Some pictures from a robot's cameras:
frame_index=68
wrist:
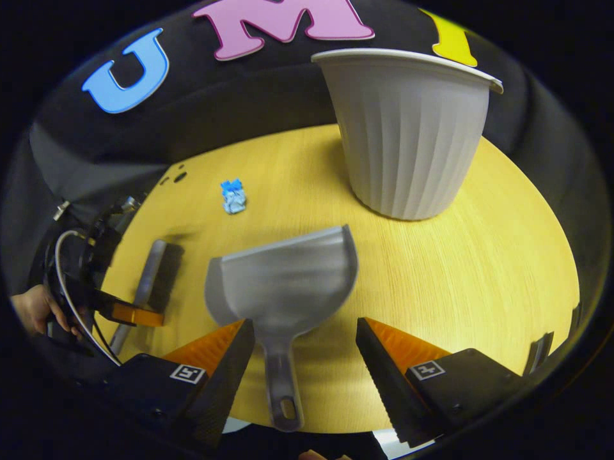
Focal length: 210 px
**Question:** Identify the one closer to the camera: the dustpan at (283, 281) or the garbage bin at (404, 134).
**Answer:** garbage bin

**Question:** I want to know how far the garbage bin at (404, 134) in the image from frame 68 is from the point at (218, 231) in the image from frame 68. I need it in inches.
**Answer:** 12.7

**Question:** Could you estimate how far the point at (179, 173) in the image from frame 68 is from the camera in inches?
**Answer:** 21.6

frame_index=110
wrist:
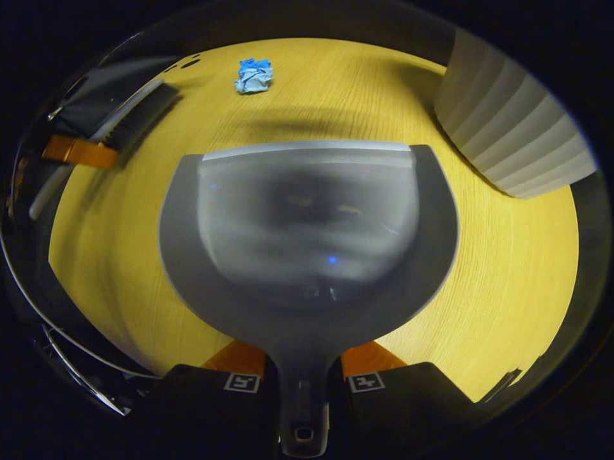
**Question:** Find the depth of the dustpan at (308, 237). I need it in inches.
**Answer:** 5.6

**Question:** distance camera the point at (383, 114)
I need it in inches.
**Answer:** 6.5

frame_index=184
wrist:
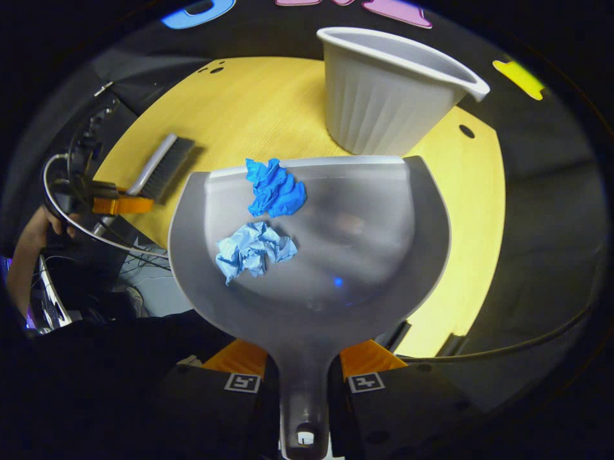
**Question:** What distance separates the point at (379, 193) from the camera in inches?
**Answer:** 5.9

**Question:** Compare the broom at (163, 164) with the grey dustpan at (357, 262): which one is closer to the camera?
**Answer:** grey dustpan

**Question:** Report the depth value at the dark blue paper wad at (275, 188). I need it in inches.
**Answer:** 5.9

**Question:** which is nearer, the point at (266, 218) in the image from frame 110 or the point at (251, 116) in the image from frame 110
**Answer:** point at (266, 218) in the image from frame 110

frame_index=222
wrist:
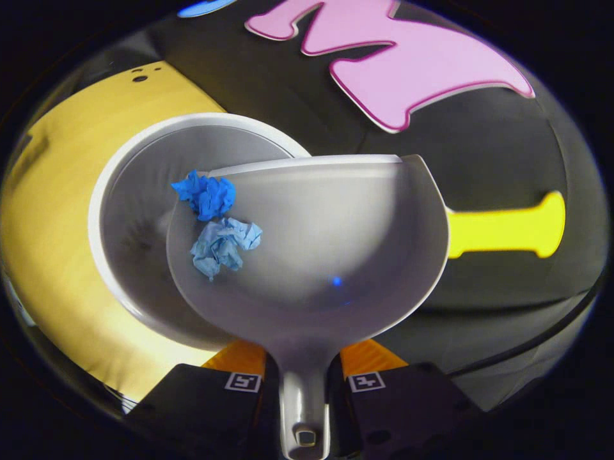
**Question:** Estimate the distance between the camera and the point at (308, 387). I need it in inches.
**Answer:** 3.0

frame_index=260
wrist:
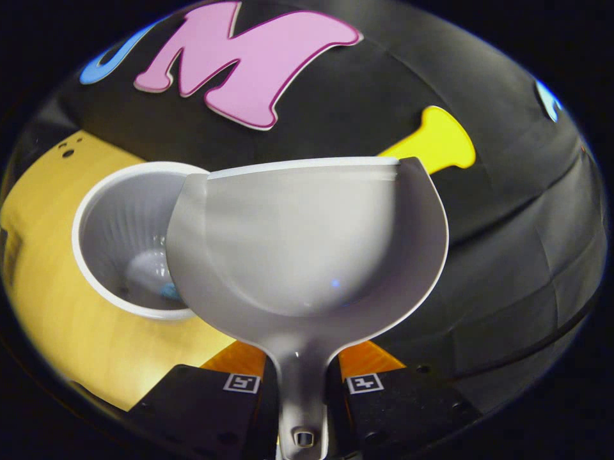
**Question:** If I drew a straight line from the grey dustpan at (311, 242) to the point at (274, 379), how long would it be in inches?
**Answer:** 4.5

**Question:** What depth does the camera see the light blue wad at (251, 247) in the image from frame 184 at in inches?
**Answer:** 5.8

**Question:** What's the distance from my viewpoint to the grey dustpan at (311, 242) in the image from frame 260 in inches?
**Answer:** 6.3

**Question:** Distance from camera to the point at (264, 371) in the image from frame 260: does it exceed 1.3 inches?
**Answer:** Yes

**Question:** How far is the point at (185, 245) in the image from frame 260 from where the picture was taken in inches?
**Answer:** 5.6

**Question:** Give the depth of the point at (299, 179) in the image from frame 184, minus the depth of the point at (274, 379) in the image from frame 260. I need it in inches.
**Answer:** 3.4

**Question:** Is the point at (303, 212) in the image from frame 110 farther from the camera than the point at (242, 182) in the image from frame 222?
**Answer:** No

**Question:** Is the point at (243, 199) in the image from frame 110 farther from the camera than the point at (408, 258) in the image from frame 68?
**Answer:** No

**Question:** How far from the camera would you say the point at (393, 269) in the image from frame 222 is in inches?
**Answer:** 5.7

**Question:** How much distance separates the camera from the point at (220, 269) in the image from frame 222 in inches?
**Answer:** 6.1

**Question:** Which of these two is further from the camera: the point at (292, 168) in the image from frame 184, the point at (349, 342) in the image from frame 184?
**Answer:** point at (292, 168) in the image from frame 184

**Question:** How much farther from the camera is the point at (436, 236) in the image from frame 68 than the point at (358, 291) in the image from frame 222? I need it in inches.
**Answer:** 3.8

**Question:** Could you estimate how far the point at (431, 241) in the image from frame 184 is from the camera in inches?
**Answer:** 4.9

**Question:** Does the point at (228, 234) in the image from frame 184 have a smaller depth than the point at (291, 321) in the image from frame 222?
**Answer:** No

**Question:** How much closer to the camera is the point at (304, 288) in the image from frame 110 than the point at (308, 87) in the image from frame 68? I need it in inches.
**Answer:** 10.0

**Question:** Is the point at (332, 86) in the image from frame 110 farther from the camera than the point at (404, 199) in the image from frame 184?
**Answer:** Yes

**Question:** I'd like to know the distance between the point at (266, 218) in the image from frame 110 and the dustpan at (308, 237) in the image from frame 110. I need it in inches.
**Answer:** 1.3

